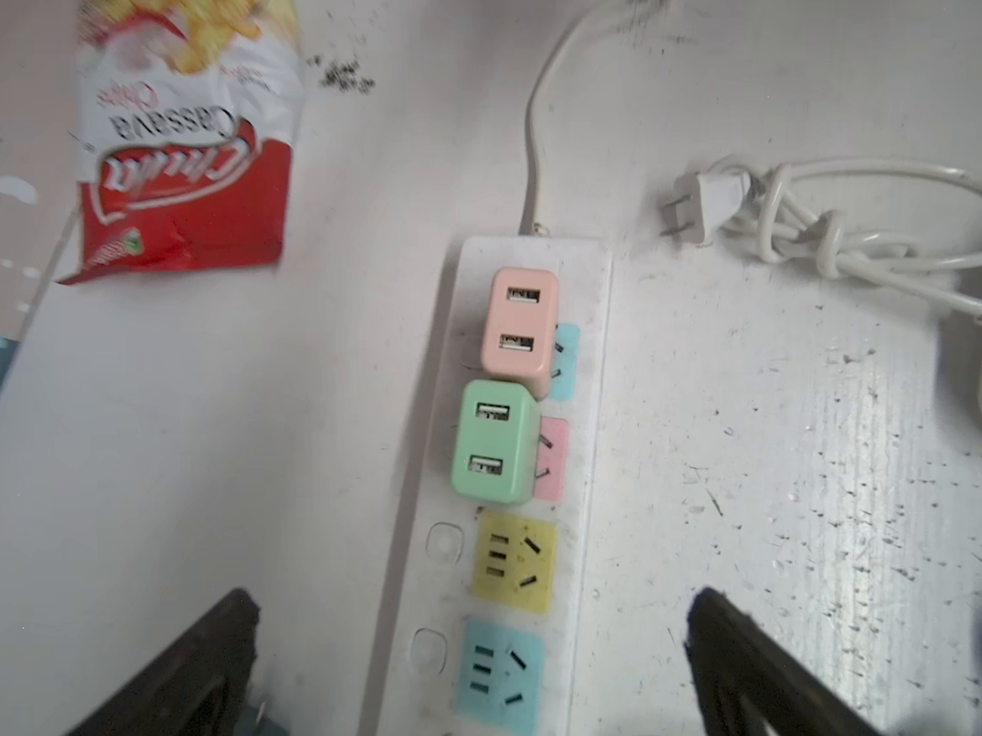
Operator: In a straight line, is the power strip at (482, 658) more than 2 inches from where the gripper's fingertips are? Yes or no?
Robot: Yes
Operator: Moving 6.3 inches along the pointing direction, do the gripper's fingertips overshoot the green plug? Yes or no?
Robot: Yes
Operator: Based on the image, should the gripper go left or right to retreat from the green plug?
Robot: Left
